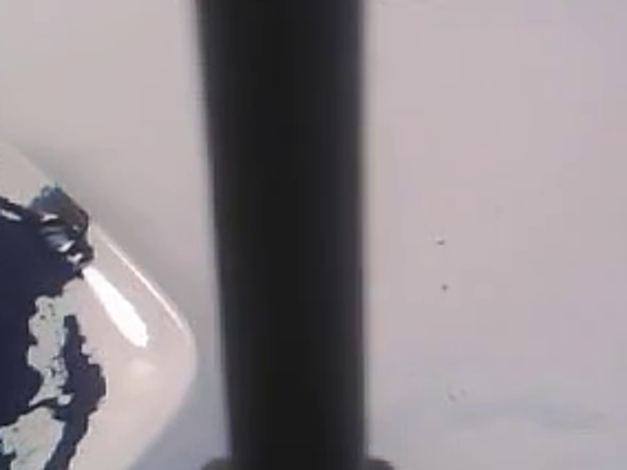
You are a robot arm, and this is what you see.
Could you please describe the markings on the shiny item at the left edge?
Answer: It has irregular, jagged dark blue patches against a paler background.
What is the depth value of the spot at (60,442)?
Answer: 35.4 centimeters
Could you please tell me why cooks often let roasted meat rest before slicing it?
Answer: Resting helps the meat keep more of its juices when it is cut.
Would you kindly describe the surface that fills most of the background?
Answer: It is a plain, pale, off-white surface with a few tiny specks on it.
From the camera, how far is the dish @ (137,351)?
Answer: 37.7 centimeters
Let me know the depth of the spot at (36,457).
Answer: 35.0 centimeters
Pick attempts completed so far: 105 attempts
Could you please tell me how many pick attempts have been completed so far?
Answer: 105 attempts
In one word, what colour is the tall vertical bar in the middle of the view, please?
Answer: Black
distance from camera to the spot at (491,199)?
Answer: 44.7 centimeters
